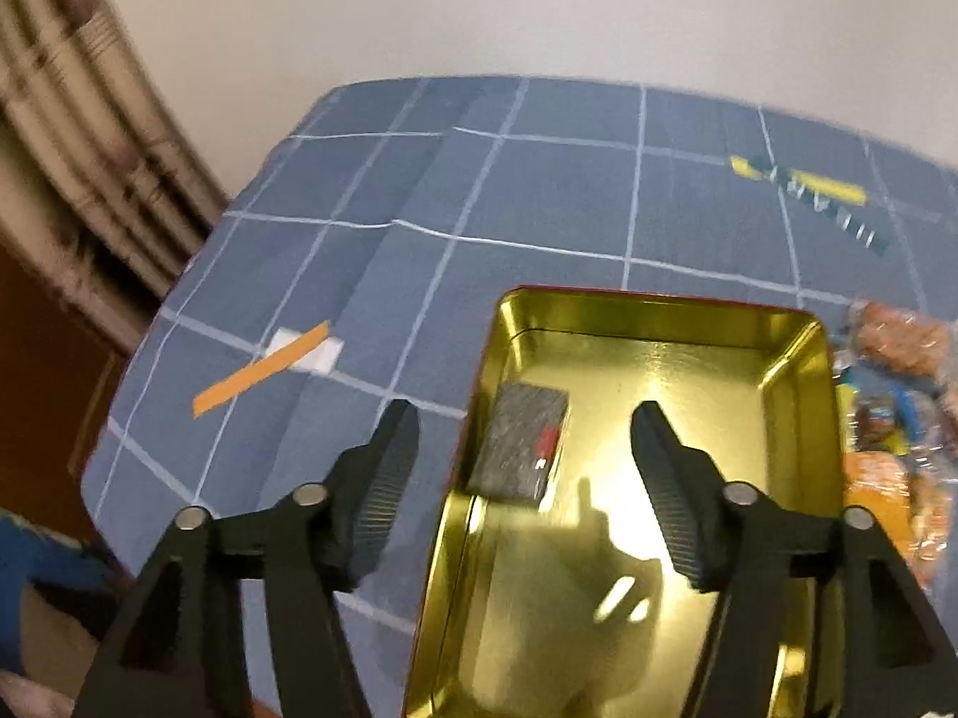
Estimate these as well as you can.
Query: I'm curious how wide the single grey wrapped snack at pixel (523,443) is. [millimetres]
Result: roughly 35 millimetres
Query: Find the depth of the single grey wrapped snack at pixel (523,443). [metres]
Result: Roughly 0.198 metres.
